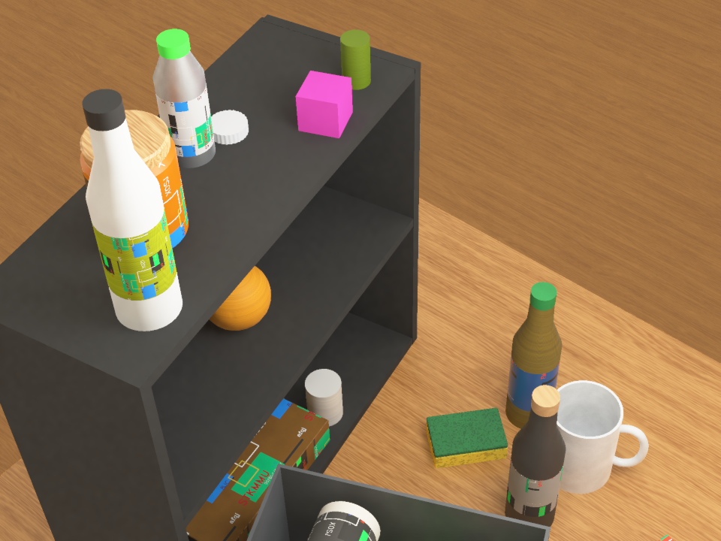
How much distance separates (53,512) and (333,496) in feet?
1.006

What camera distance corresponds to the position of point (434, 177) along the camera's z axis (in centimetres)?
299.9

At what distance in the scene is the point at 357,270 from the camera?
140.5 cm

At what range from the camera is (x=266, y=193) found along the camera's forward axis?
45.95 inches

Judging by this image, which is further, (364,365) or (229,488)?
(364,365)

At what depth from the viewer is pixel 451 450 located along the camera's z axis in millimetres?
1476

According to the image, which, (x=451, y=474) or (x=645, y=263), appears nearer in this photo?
(x=451, y=474)

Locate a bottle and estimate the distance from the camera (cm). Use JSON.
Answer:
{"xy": [129, 221], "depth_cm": 95.2}

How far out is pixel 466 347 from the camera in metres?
1.630

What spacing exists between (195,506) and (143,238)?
1.116 ft

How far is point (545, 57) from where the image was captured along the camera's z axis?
333.5 centimetres

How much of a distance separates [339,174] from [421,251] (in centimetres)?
31.7

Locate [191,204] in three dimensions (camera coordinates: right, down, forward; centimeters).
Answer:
(-16.5, -6.4, 115.9)

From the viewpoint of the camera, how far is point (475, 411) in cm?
151.7

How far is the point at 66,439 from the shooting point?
1.154 m

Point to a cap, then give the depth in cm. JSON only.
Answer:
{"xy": [229, 127], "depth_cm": 122.0}

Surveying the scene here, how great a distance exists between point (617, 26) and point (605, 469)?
2.242 meters

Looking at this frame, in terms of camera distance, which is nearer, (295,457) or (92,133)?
(92,133)

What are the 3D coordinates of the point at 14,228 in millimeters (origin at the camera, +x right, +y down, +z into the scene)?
(-845, -102, 2909)
